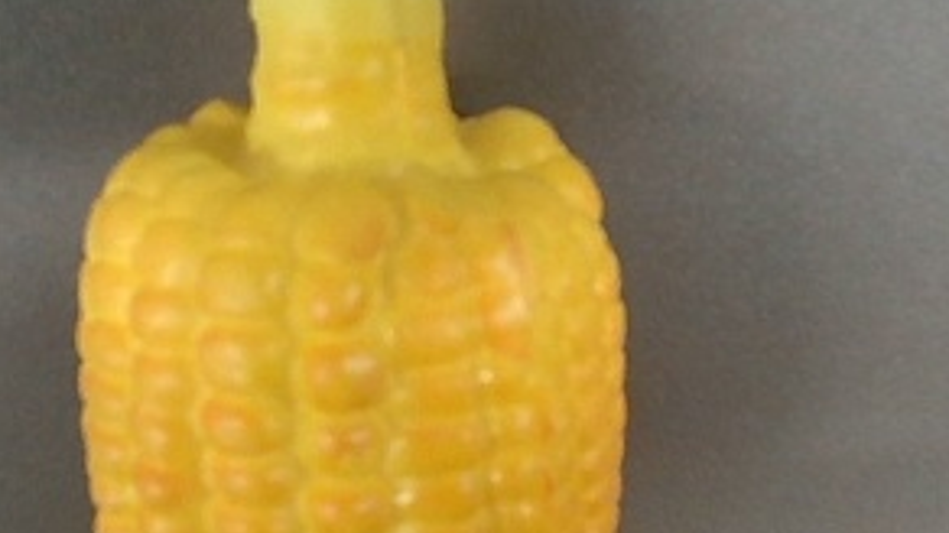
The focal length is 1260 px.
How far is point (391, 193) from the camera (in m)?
0.108
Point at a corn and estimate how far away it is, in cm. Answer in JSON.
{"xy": [349, 290], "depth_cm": 10.3}
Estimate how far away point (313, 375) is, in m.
0.103
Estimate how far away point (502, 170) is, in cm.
11.5
